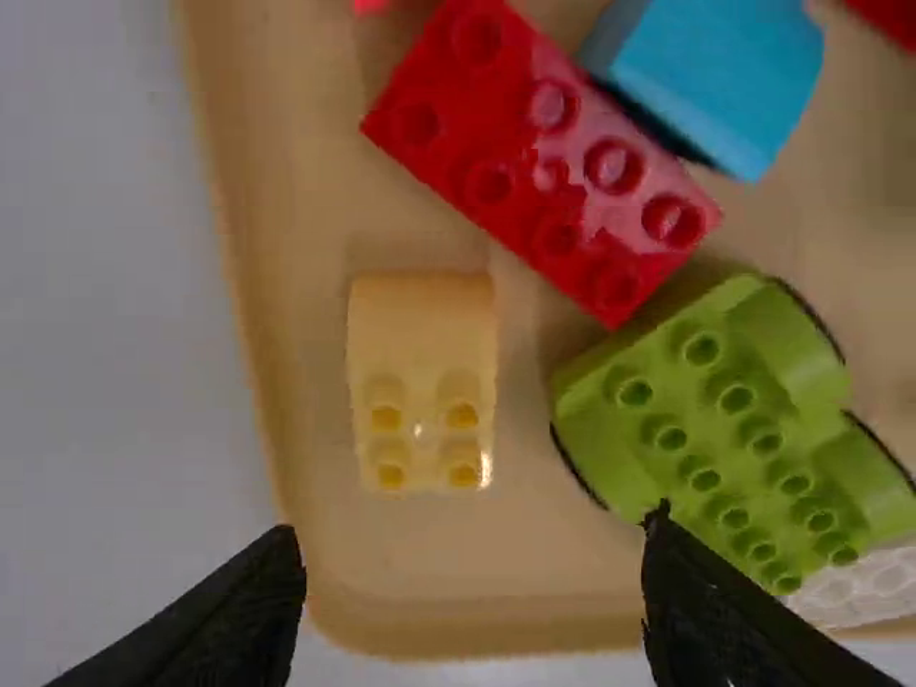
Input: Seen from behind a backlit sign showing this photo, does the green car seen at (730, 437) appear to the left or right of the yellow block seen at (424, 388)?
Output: left
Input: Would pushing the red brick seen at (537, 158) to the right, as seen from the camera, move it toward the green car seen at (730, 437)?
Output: yes
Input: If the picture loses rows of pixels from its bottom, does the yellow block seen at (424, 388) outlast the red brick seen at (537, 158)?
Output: no
